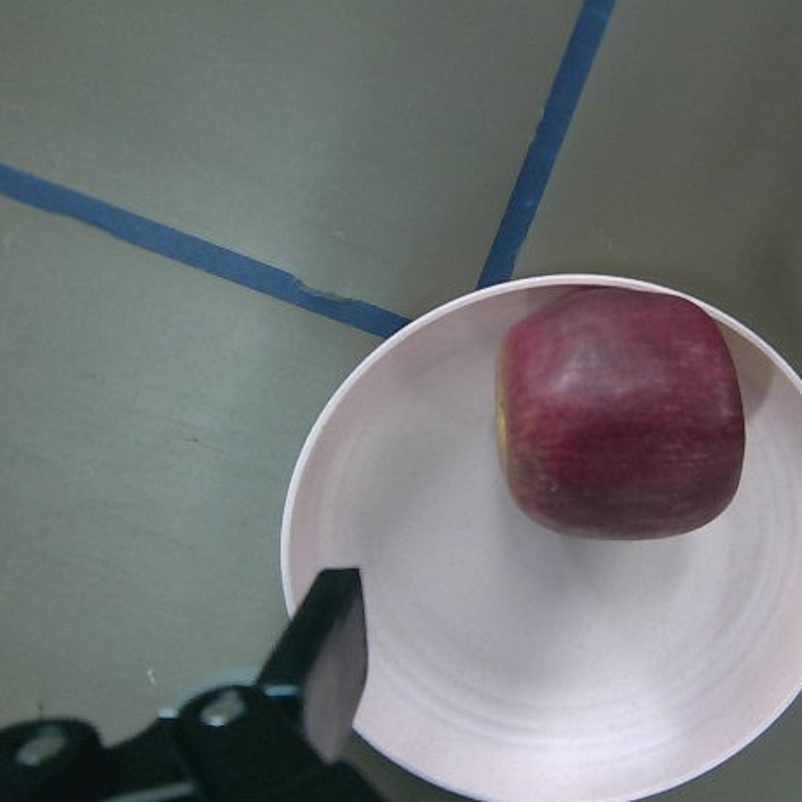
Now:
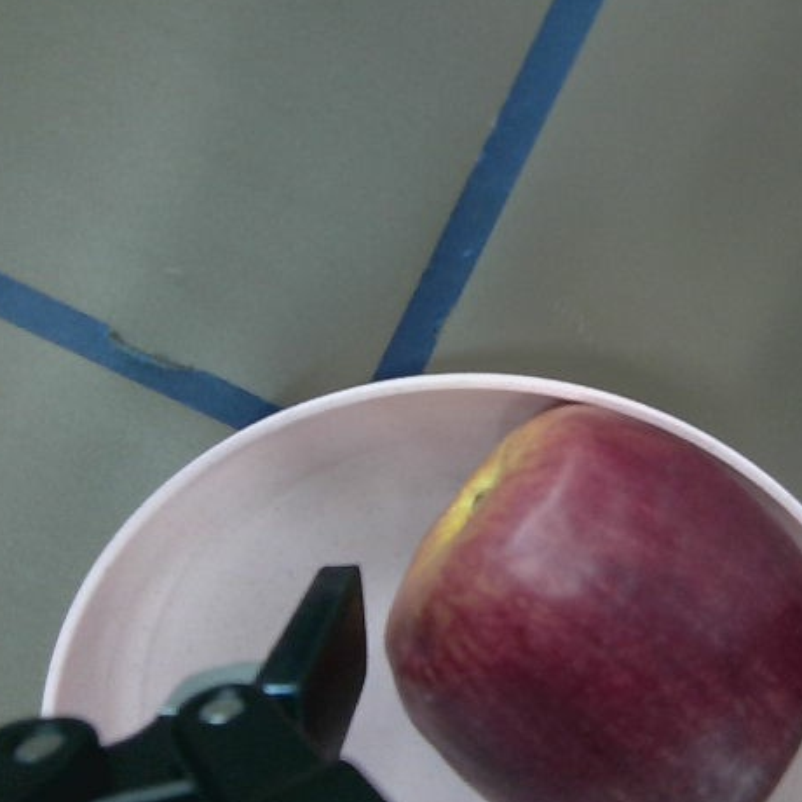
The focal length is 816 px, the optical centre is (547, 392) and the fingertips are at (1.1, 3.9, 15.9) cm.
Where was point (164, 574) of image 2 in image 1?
[349, 437]
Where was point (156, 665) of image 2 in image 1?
[343, 503]
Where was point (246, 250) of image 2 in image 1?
[382, 215]
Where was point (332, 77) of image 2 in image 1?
[430, 94]
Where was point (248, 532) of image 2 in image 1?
[397, 406]
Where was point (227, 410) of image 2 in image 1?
[377, 325]
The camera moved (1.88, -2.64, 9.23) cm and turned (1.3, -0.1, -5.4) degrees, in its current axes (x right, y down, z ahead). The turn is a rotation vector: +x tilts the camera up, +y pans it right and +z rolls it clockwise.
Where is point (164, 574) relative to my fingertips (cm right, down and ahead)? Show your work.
Same point in image 1: (349, 437)
Lens distortion: small
Corrected for the turn = (349, 437) rotated by (-1.3, 0.1, 5.4) degrees = (346, 437)
Shift in x = 346 - 164 = 182 px
Pixels from centre = 346 - 547 = -201 px
Depth = (focal length × move right - pixels from centre × move ahead) / shift = (816 × 1.88 - (-201) × 9.23) / 182 = (1534.08 - (-1855.23)) / 182 = 3389.31 / 182 = 18.6 cm
Right of the camera = (x - centre x) × depth / focal length = (164 - 547) × 18.6 / 816 = -8.7 cm
Down from the camera = (y - centre y) × depth / focal length = (574 - 392) × 18.6 / 816 = 4.1 cm
From the fingertips = (right, down, depth) - fingertips = (-8.7, 4.1, 18.6) - (1.1, 3.9, 15.9) = (-9.8, 0.2, 2.7) cm
Is that point where the fingertips would close? no
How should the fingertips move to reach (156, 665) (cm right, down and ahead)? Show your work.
Same point in image 1: (343, 503)
Lens distortion: small
Corrected for the turn = (343, 503) rotated by (-1.3, 0.1, 5.4) degrees = (333, 502)
Shift in x = 333 - 156 = 177 px
Pixels from centre = 333 - 547 = -214 px
Depth = (focal length × move right - pixels from centre × move ahead) / shift = (816 × 1.88 - (-214) × 9.23) / 177 = (1534.08 - (-1975.22)) / 177 = 3509.3 / 177 = 19.8 cm
Right of the camera = (x - centre x) × depth / focal length = (156 - 547) × 19.8 / 816 = -9.5 cm
Down from the camera = (y - centre y) × depth / focal length = (665 - 392) × 19.8 / 816 = 6.6 cm
From the fingertips = (right, down, depth) - fingertips = (-9.5, 6.6, 19.8) - (1.1, 3.9, 15.9) = (-10.6, 2.7, 3.9) cm
Is that point where the fingertips would close? no
